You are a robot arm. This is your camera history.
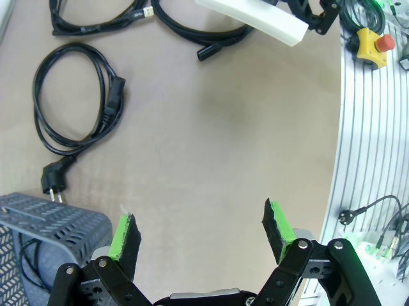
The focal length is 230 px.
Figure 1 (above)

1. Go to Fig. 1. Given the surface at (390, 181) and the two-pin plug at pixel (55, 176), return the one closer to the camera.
The nearer one is the two-pin plug at pixel (55, 176).
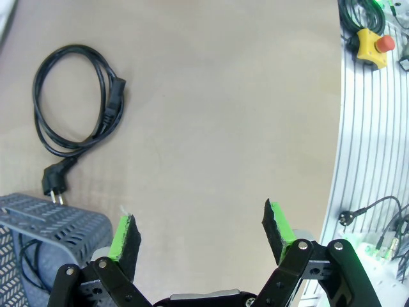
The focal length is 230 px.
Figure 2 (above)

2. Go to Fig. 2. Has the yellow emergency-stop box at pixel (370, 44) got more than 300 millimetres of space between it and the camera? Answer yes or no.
yes
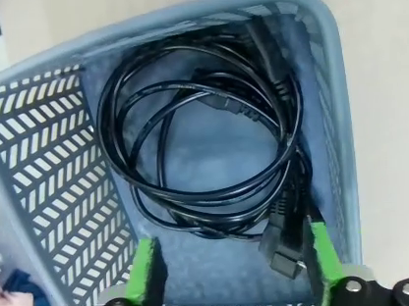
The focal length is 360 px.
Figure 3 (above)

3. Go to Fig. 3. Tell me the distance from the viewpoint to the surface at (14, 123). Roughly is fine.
Approximately 237 millimetres.
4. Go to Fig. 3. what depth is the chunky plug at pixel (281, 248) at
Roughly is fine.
The depth is 268 millimetres.
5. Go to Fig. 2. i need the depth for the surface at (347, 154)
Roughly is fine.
Approximately 456 millimetres.
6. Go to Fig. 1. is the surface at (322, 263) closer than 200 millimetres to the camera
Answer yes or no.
yes
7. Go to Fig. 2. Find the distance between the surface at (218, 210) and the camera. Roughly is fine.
Roughly 304 millimetres.
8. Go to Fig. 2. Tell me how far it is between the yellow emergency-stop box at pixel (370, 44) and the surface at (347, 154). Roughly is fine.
It's about 263 millimetres.
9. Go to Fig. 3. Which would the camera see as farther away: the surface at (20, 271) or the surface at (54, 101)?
the surface at (20, 271)
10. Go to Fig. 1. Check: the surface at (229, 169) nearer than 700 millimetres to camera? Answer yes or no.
yes
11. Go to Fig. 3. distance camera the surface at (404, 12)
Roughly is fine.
It's 223 millimetres away.
